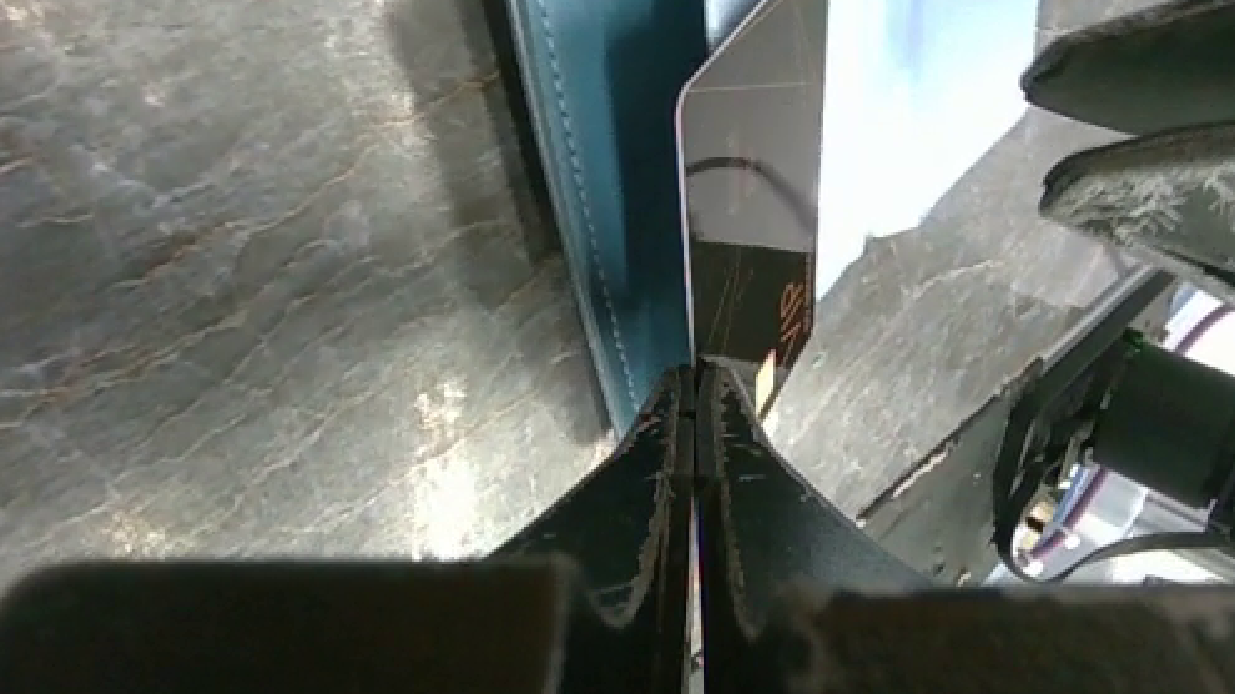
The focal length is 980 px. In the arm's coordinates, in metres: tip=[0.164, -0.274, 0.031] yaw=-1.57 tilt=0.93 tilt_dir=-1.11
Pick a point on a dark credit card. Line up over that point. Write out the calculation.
Dark credit card: pixel (752, 106)
Spot straight below the gripper: (606, 355)
Offset right in the picture ≈ 0.015 m
Offset up in the picture ≈ 0.042 m
Picture right, in the arm's axes = (cos(yaw), sin(yaw)) = (cos(-1.57), sin(-1.57)) = (0.001, -1.000)
Picture up, in the arm's axes = (-sin(yaw), cos(yaw)) = (1.000, 0.001)
Move = offset right · picture right + offset up · picture up = 0.015 · (0.001, -1.000) + 0.042 · (1.000, 0.001) = (0.042, -0.015) m
Goal = tip + move = (0.164, -0.274) + (0.042, -0.015) = (0.206, -0.289) m
Length of the move = √(0.042² + (-0.015)²) = 0.045 m
Lined up already (within 0.02 m)? 0.045 ≥ 0.02, so no
